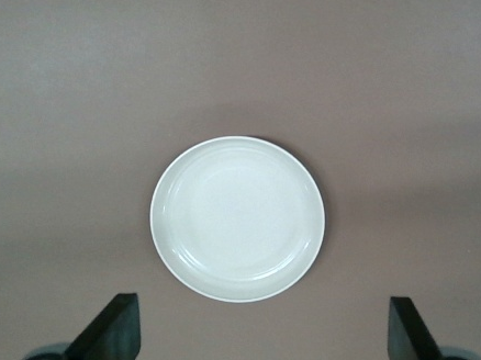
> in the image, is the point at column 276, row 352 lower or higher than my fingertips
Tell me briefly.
The point at column 276, row 352 is lower in the image.
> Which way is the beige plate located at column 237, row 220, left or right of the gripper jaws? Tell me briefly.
That's left.
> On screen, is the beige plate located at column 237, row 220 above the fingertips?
Yes.
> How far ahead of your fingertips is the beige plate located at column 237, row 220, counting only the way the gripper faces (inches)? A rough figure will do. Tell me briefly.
About 13 inches.
